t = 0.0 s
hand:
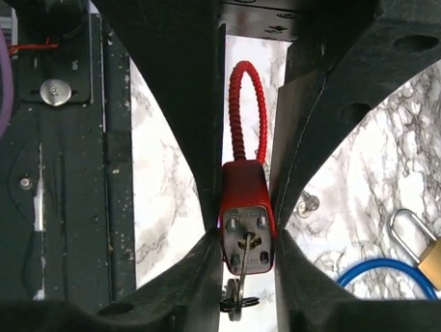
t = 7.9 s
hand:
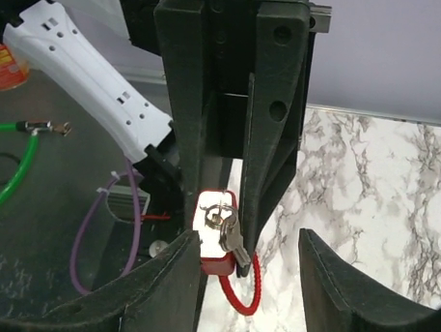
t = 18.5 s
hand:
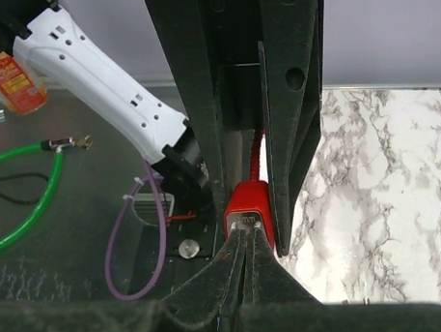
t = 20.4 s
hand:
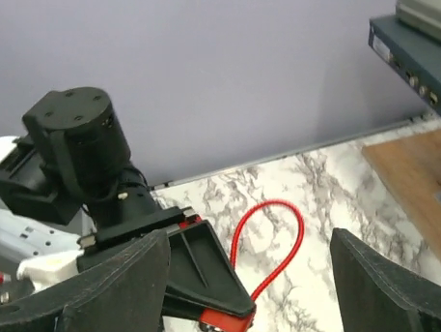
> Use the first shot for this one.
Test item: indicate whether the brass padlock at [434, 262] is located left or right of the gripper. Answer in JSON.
{"estimate": "right"}
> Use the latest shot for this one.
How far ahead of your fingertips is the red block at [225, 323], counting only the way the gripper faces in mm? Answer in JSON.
{"estimate_mm": 18}
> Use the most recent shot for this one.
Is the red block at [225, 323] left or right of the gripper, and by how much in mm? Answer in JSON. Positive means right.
{"right_mm": -22}
